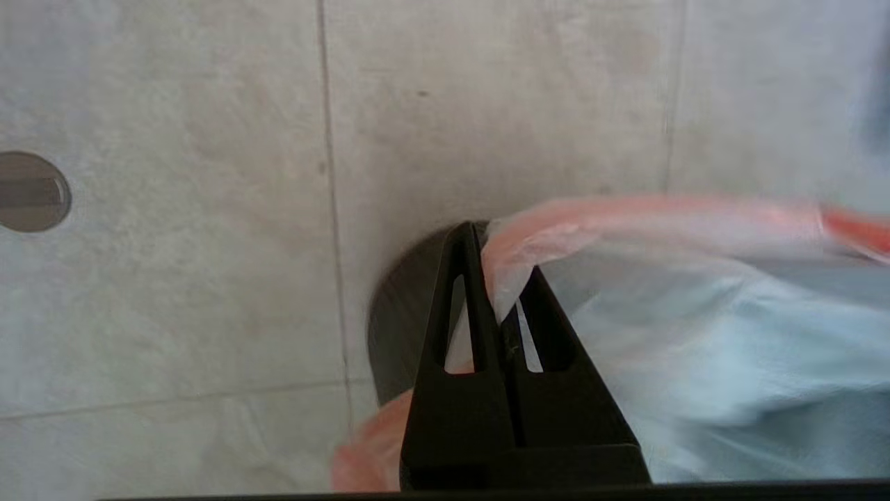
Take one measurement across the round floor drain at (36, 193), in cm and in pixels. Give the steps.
Real span ≈ 5.9 cm
Opposite edges: (36, 154), (36, 232)
Apparent span = 232 - 154 = 78 px
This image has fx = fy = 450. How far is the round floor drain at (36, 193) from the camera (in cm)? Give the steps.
Distance = focal length * real span / apparent span = 450 * 5.9 / 78 = 34.0 cm
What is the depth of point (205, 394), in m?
0.398
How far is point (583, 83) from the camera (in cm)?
38.7
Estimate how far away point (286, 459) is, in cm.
42.5
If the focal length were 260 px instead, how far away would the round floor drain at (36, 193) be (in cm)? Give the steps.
Distance = focal length * real span / apparent span = 260 * 5.9 / 78 = 19.7 cm
